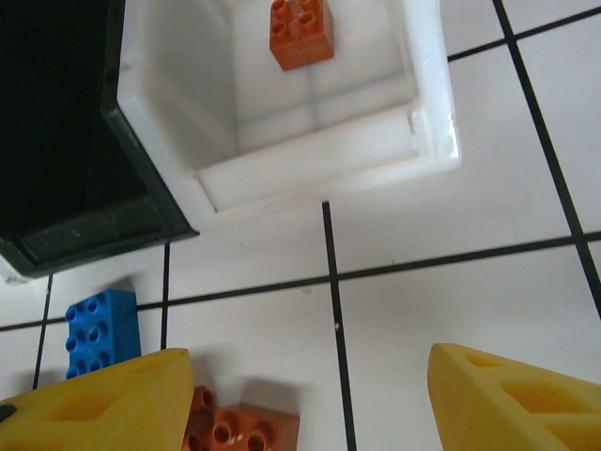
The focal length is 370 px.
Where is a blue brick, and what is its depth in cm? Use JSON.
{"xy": [98, 328], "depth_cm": 19.2}
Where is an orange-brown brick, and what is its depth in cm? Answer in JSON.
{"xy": [248, 432], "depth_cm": 14.9}
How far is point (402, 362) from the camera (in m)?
0.154
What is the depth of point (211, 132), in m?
0.191
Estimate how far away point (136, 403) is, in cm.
6.5
